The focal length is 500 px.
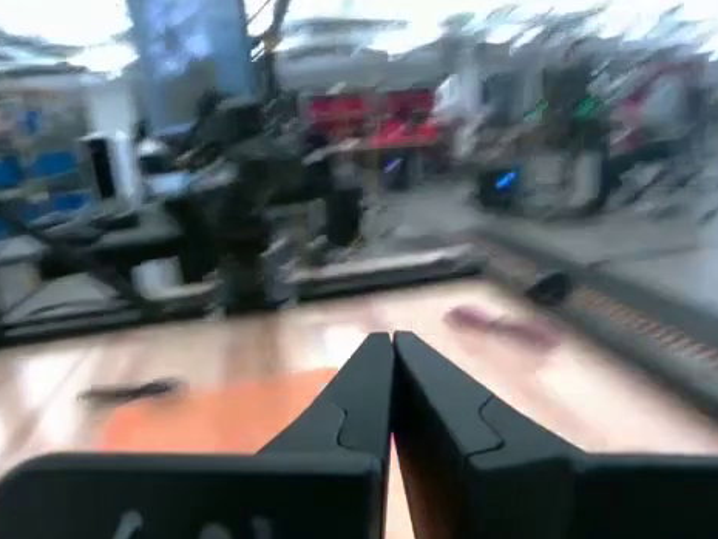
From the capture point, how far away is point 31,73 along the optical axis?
386.5 cm

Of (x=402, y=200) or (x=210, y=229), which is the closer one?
(x=210, y=229)

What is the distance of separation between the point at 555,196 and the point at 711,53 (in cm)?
177.1

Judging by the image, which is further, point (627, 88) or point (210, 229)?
point (627, 88)

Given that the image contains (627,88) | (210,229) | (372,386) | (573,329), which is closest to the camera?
(372,386)

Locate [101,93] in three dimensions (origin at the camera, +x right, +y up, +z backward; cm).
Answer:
(-206.8, 140.9, -395.8)

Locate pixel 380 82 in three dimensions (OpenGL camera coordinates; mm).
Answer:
(205, 1803, -4871)

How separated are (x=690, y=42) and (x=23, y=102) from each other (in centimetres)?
570.9

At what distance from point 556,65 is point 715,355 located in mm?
3442

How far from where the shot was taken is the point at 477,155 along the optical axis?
5.049 metres

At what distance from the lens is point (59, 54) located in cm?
386.0

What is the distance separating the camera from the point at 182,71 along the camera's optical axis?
1145 millimetres

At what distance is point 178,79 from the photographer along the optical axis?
1.177 m

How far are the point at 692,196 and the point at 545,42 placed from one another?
2.037 meters

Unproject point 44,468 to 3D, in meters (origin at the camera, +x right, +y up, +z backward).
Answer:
(-0.022, -0.014, -0.034)

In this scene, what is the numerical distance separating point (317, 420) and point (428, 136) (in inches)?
203.34

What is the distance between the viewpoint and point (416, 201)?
5183mm

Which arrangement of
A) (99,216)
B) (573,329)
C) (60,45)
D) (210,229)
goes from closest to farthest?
(573,329) → (210,229) → (99,216) → (60,45)

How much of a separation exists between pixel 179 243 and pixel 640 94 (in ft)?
16.101

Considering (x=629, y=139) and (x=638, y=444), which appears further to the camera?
(x=629, y=139)

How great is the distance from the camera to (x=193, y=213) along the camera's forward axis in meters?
1.130

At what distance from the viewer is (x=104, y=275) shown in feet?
2.311

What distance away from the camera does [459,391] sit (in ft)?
0.253
